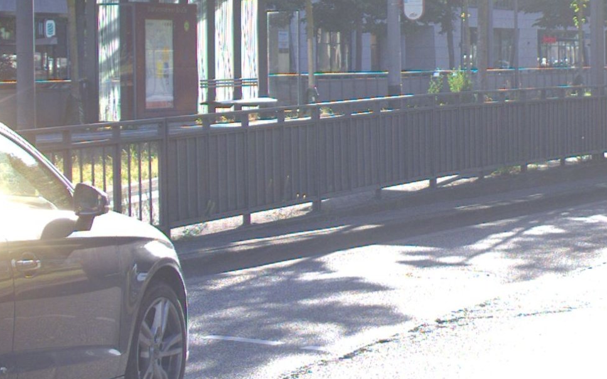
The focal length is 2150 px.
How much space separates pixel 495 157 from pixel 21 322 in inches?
609

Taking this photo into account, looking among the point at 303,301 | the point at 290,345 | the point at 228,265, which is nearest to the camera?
the point at 290,345

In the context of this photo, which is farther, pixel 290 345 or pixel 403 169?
pixel 403 169

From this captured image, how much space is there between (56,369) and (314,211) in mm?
11163

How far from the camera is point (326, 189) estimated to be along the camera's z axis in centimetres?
1919

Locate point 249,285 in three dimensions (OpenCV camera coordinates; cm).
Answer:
(-38, 66, 1512)

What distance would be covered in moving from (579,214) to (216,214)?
6.39 metres

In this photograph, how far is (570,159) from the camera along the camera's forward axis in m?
25.3

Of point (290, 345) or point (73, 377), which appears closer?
point (73, 377)

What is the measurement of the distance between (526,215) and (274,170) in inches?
170

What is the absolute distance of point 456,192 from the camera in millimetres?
21504

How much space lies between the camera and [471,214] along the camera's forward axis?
20.4m

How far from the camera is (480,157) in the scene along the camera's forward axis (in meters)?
22.5

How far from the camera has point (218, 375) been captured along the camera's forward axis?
427 inches

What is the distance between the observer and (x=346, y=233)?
17.8 meters

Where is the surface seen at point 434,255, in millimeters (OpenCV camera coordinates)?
(1060, 532, 17439)

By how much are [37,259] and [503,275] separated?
8453 millimetres

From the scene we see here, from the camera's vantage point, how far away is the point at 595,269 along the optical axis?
16665mm

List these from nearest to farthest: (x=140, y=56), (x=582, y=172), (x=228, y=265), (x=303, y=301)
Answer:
(x=303, y=301)
(x=228, y=265)
(x=582, y=172)
(x=140, y=56)

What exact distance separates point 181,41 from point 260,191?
954 inches

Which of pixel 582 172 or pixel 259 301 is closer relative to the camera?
pixel 259 301

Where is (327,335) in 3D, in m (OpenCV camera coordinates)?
(0.14, 0.84, 12.50)

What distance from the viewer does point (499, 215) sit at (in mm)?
20973
